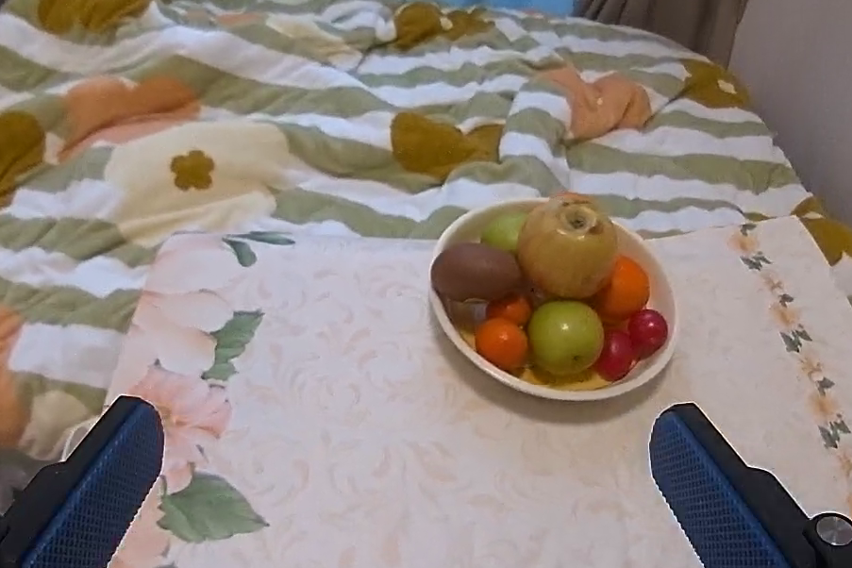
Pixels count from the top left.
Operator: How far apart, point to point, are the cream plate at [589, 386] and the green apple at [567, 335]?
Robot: 5.3 centimetres
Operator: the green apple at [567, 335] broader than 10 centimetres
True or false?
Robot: false
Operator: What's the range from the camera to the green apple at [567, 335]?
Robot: 37.8 centimetres
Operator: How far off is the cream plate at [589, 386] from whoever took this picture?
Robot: 39.9 centimetres
